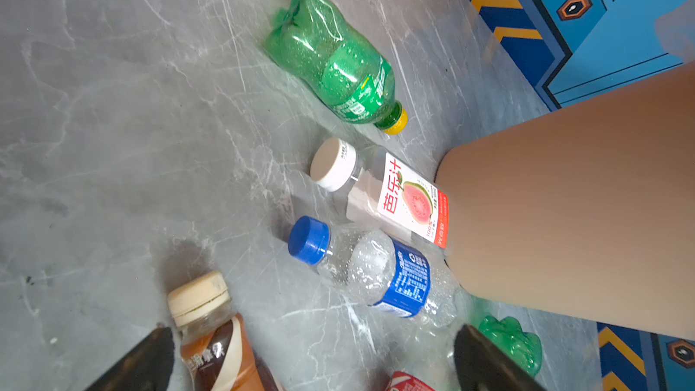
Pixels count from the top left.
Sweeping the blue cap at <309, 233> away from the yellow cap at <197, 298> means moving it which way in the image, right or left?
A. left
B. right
B.
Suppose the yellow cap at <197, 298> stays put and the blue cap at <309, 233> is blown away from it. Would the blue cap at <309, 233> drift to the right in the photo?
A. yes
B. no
A.
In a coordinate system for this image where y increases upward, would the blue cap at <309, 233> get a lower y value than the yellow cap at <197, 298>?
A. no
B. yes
A.
